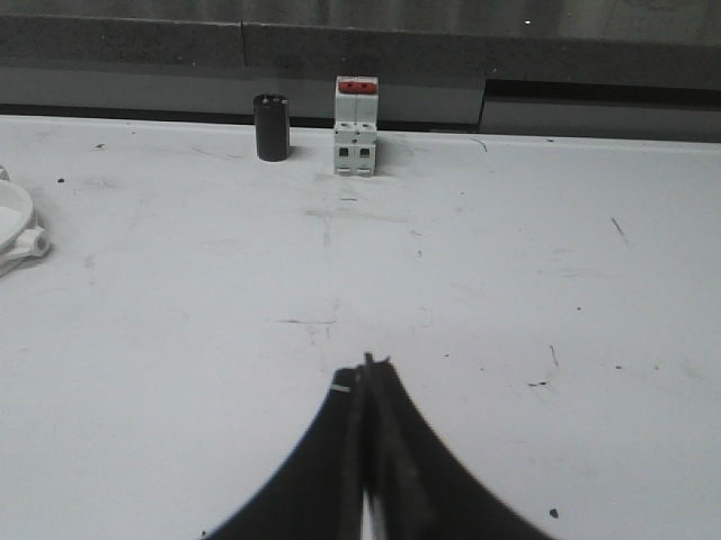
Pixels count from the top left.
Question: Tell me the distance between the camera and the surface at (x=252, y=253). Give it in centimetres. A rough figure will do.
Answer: ~39 centimeters

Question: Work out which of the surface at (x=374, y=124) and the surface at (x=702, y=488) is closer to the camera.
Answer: the surface at (x=702, y=488)

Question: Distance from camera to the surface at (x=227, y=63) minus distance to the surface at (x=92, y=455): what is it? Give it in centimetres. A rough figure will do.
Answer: ~25 centimeters

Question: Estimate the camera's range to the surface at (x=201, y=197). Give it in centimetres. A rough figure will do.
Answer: ~44 centimeters

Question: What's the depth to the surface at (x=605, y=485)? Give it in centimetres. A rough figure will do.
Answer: ~26 centimeters

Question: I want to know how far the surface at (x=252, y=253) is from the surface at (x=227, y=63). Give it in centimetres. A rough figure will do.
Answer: ~22 centimeters

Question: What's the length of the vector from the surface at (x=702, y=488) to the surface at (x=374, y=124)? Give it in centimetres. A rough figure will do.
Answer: ~33 centimeters

